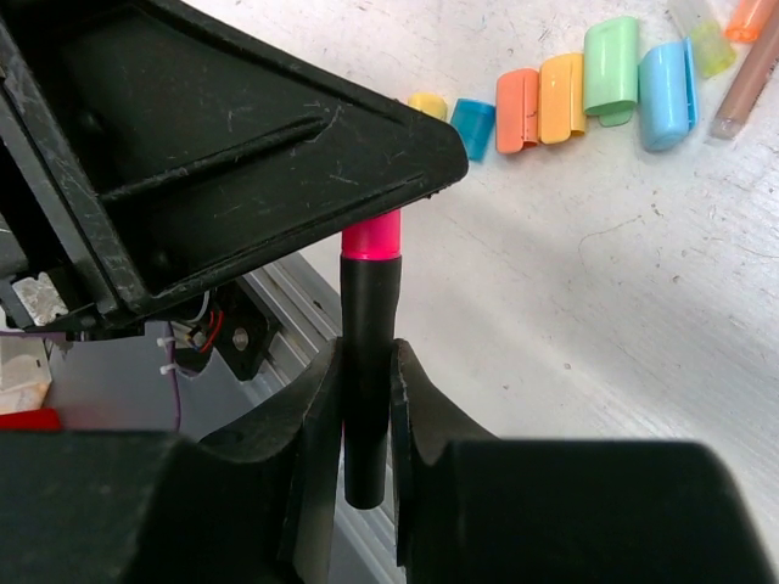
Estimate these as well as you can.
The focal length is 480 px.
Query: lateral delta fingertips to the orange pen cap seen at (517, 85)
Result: Right by 0.071 metres.
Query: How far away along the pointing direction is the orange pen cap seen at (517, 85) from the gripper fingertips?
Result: About 0.158 metres.
